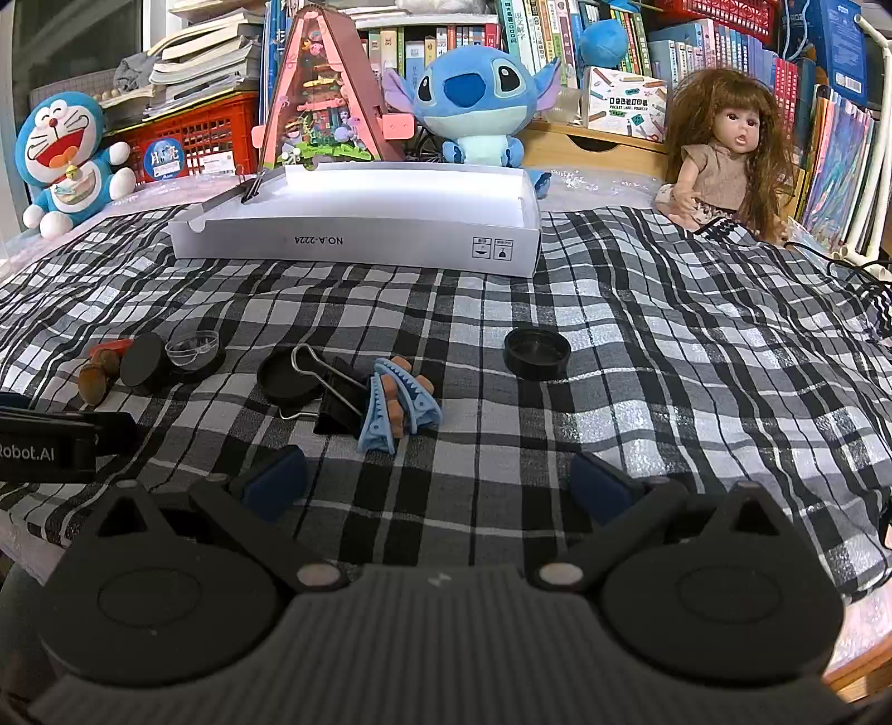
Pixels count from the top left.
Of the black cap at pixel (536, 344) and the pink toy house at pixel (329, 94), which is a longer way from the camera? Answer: Looking at the black cap at pixel (536, 344) and the pink toy house at pixel (329, 94), the one further back is the pink toy house.
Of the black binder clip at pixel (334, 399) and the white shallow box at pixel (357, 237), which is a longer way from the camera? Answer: Looking at the black binder clip at pixel (334, 399) and the white shallow box at pixel (357, 237), the one further back is the white shallow box.
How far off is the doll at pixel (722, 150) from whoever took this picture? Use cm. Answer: The depth of the doll at pixel (722, 150) is 38.4 cm.
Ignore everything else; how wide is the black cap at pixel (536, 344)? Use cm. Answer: The span of the black cap at pixel (536, 344) from edge to edge is 3.4 cm.
